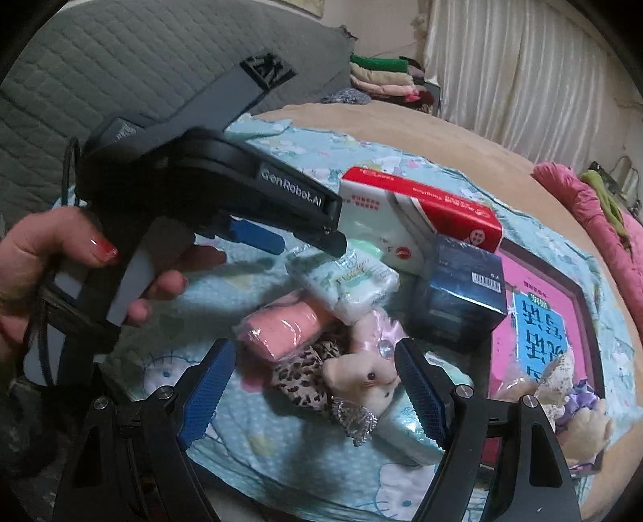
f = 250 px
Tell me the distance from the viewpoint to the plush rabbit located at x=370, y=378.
13.5 cm
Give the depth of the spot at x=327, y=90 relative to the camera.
115.0 cm
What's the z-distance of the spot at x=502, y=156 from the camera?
87.9 cm
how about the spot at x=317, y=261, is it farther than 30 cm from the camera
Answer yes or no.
no
